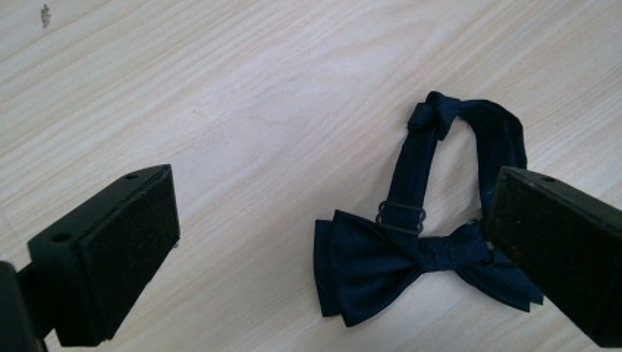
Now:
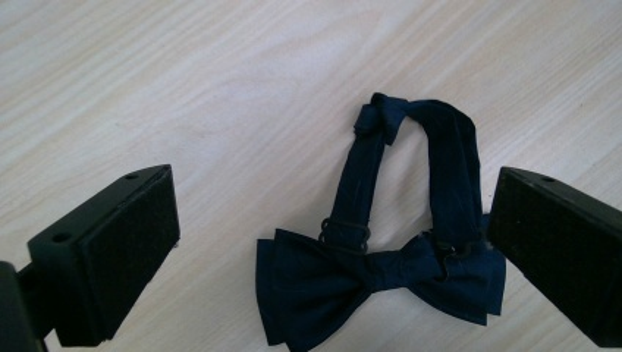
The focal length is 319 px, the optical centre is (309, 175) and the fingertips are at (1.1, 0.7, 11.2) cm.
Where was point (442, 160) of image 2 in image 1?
[491, 155]
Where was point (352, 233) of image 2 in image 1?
[409, 215]
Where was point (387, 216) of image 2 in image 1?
[435, 205]
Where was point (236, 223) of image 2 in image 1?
[297, 204]
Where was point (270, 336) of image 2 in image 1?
[325, 308]
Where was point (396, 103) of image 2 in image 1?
[450, 102]
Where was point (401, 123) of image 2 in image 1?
[452, 122]
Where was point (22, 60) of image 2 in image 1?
[117, 53]
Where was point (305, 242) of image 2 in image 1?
[362, 223]
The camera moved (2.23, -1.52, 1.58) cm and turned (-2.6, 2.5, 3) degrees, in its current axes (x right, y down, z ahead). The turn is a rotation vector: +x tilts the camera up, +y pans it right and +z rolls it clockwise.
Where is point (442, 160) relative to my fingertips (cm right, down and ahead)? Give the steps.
In image 1: (491, 155)
Lens distortion: small
With the camera's turn undone = (491, 155) rotated by (2.6, -2.5, -3) degrees = (472, 132)
Parallax in x = 472 − 442 = 30 px
Pixels from centre = 472 − 309 = 163 px
Depth = (focal length × move right − pixels from centre × move ahead) ÷ parallax = (319 × 2.23 − 163 × 1.58) ÷ 30 = (711.37 − 257.54) ÷ 30 = 453.83 ÷ 30 = 15.1 cm
Right of the camera = (x − centre x) × depth ÷ focal length = (442 − 309) × 15.1 ÷ 319 = 6.3 cm
Down from the camera = (y − centre y) × depth ÷ focal length = (160 − 175) × 15.1 ÷ 319 = -0.7 cm
From the fingertips = (right, down, depth) − fingertips = (6.3, -0.7, 15.1) − (1.1, 0.7, 11.2) = (5.2, -1.4, 3.9) cm
If I closed now, would that point be between the fingertips? no
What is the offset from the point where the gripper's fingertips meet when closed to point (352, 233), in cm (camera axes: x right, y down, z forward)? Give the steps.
In image 1: (409, 215)
Lens distortion: small
With the camera's turn undone = (409, 215) rotated by (2.6, -2.5, -3) degrees = (395, 195)
Parallax in x = 395 − 352 = 43 px
Pixels from centre = 395 − 309 = 86 px
Depth = (focal length × move right − pixels from centre × move ahead) ÷ parallax = (319 × 2.23 − 86 × 1.58) ÷ 43 = (711.37 − 135.88) ÷ 43 = 575.49 ÷ 43 = 13.4 cm
Right of the camera = (x − centre x) × depth ÷ focal length = (352 − 309) × 13.4 ÷ 319 = 1.8 cm
Down from the camera = (y − centre y) × depth ÷ focal length = (233 − 175) × 13.4 ÷ 319 = 2.4 cm
From the fingertips = (right, down, depth) − fingertips = (1.8, 2.4, 13.4) − (1.1, 0.7, 11.2) = (0.7, 1.7, 2.2) cm
If I closed now, would that point be between the fingertips? no
